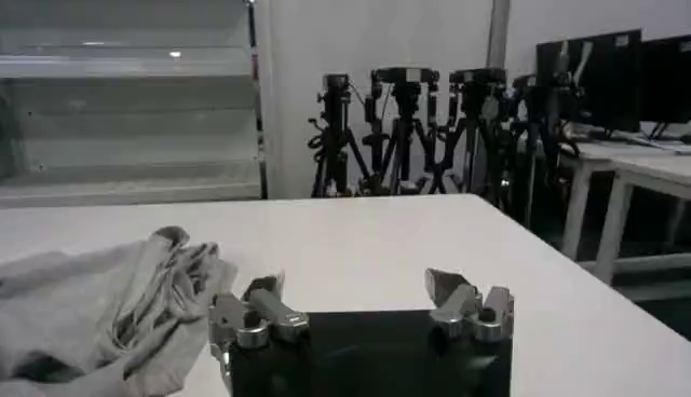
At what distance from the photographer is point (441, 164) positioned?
1458 mm

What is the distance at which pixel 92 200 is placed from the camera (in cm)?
104.7

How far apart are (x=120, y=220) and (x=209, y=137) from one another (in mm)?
833

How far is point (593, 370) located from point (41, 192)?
1.386 metres

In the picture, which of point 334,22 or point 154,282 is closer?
point 154,282

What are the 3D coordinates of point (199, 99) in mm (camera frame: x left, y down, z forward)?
(584, -410, 1380)

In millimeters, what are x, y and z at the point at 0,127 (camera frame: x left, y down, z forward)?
(1251, -278, 1271)

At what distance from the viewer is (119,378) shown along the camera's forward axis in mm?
256

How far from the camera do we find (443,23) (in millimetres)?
1658

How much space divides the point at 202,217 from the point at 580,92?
1531mm

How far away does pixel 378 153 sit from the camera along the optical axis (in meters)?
1.288

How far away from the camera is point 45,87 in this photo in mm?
1284

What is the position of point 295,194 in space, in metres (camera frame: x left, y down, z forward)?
(0.258, -0.051, 1.695)

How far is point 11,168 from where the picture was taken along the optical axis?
4.286 ft

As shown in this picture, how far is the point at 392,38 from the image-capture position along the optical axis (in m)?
1.632

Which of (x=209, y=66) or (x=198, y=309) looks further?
(x=209, y=66)

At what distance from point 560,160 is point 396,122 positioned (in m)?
0.623

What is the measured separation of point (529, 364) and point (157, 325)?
33.6 cm

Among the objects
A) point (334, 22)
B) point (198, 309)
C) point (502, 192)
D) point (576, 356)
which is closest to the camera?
point (576, 356)

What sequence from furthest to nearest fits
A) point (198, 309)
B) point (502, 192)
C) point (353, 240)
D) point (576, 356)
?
point (502, 192)
point (353, 240)
point (198, 309)
point (576, 356)

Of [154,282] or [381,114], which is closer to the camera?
[154,282]

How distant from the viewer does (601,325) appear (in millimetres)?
352

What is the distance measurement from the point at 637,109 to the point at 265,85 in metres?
1.414
